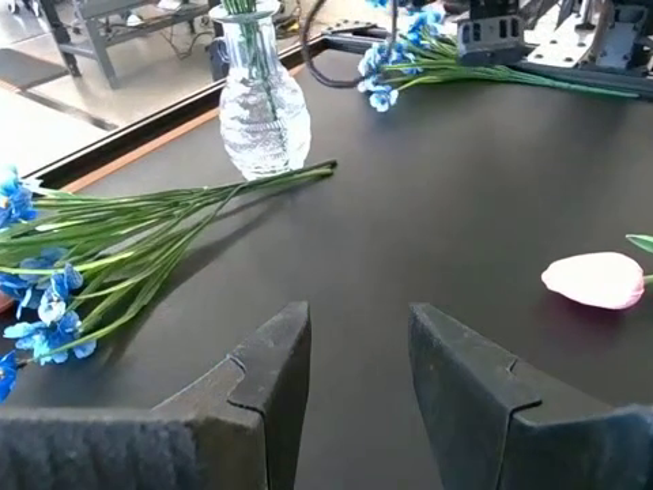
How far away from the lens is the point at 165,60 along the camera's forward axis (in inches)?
146.75

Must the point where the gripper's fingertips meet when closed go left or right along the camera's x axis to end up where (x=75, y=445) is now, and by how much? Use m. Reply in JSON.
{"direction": "left", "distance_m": 0.029}

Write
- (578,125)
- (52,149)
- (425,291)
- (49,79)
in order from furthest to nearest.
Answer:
(49,79), (52,149), (578,125), (425,291)

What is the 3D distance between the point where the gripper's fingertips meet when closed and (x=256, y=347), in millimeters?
39

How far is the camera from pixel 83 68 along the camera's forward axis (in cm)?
373.4

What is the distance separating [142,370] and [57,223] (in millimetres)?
123

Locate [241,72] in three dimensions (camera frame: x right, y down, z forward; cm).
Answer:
(-6.2, -12.5, 32.1)

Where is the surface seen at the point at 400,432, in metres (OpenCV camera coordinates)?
(0.035, 0.088, 0.206)

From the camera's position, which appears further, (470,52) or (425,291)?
(470,52)

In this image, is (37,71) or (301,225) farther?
(37,71)

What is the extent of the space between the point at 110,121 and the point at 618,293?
3.213 m

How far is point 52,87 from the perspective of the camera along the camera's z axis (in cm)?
345.6

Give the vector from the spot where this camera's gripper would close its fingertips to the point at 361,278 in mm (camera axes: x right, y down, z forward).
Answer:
(13, 1, 175)

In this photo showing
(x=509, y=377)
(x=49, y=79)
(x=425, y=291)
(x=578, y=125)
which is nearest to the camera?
(x=509, y=377)

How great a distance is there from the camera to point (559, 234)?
300 mm

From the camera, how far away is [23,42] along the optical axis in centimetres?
426.3

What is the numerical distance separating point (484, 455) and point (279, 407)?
0.032 m

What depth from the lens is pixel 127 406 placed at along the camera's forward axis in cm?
22.8

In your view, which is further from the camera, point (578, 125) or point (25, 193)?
point (578, 125)

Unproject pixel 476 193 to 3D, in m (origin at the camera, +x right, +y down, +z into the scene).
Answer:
(0.117, -0.040, 0.343)

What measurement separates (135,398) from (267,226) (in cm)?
15.1

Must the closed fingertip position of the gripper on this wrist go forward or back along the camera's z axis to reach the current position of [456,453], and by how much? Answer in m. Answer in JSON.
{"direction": "back", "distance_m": 0.033}

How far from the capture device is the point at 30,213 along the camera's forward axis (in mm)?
300

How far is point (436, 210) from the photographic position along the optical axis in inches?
13.07

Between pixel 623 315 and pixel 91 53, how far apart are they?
13.360 ft

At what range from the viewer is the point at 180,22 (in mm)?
3883

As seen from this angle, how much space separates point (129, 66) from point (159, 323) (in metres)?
4.079
